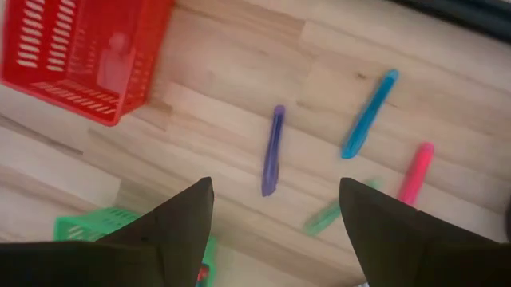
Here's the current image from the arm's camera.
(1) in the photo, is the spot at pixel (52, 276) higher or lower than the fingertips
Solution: Lower.
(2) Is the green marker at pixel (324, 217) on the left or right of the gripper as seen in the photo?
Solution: Right.
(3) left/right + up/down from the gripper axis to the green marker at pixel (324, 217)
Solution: Right: 0.060 m, down: 0.101 m.
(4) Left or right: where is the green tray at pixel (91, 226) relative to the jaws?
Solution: Left.
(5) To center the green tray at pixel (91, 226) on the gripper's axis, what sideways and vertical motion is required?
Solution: Left: 0.160 m, down: 0.097 m.
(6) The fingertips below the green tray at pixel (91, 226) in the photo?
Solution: No.
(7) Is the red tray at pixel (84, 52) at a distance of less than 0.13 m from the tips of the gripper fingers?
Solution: No.
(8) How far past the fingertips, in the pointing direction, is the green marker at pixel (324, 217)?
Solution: Approximately 0.118 m.
